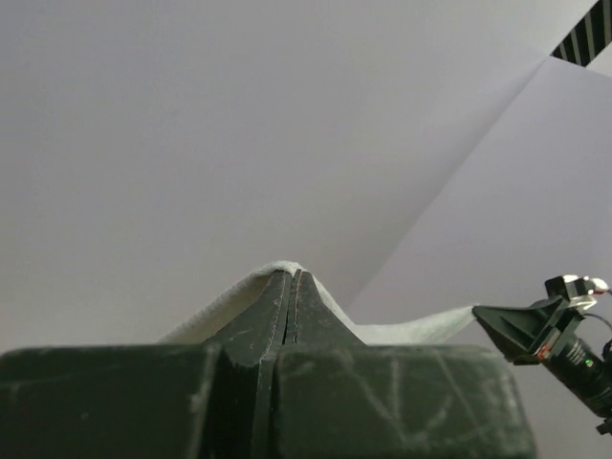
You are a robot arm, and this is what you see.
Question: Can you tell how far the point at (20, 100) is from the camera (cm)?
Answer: approximately 35.0cm

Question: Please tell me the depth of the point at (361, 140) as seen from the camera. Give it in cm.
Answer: approximately 65.2cm

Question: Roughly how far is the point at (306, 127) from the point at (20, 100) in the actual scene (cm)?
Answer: approximately 34.6cm

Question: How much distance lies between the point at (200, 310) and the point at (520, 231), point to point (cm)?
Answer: approximately 69.5cm

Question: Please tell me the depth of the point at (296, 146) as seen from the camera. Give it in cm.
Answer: approximately 58.0cm

